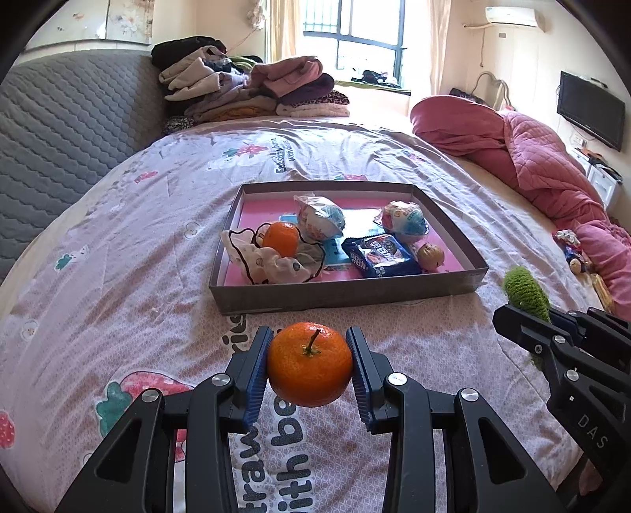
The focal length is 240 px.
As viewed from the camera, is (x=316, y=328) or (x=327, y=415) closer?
(x=316, y=328)

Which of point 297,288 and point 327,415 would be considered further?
point 297,288

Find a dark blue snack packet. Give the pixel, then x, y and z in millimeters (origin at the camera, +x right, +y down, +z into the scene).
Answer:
[381, 257], at (72, -14, 246)

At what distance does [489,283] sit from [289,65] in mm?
1242

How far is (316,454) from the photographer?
0.434ft

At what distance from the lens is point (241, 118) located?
1.02 metres

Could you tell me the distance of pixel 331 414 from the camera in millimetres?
153

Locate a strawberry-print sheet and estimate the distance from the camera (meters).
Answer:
(118, 276), 0.239 meters

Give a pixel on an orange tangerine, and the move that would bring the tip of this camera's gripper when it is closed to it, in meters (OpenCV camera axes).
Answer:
(310, 364), offset (0.000, 0.001, -0.041)

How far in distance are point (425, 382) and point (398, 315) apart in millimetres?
72

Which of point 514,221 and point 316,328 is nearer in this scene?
point 316,328

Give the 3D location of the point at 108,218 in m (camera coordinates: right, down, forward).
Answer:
(-0.385, -0.100, 0.334)

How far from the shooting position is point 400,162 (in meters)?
0.55

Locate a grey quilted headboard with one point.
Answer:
(59, 126)

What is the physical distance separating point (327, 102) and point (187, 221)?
110.0 cm

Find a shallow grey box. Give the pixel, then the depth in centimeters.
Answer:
(347, 294), 22.2 centimeters

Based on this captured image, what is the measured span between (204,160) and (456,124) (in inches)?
33.14

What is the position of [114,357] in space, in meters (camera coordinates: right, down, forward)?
(-0.187, 0.082, 0.163)

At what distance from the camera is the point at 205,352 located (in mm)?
185

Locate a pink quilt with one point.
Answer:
[544,166]

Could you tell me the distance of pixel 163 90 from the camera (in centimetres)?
84.6

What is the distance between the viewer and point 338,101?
1061 millimetres

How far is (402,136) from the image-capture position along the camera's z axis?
2.273 ft
